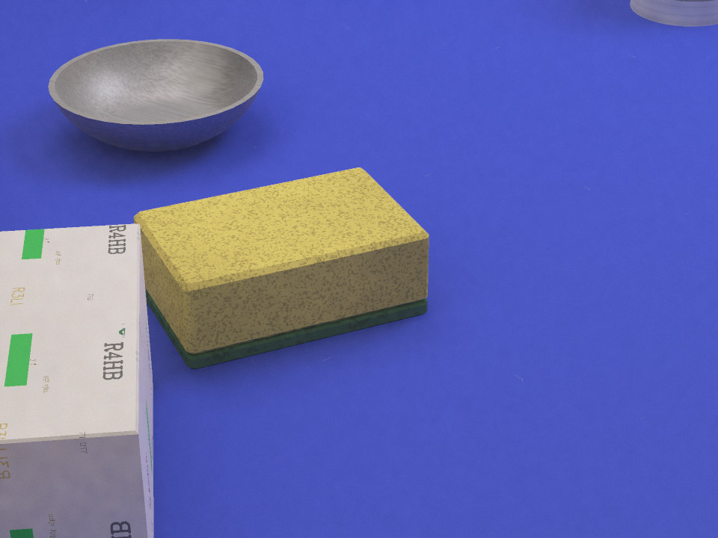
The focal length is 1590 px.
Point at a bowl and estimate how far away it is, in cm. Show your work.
Location: (156, 92)
Endpoints: (51, 95), (256, 95)
Apparent size = 256 − 51 = 205 px
True size ≈ 9.8 cm
Depth = focal length × true size / apparent size = 1590 × 9.8 / 205 = 76.0 cm
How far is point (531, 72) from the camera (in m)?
0.847
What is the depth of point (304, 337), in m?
0.614
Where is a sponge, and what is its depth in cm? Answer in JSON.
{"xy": [281, 266], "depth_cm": 59.6}
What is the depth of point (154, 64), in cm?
81.3
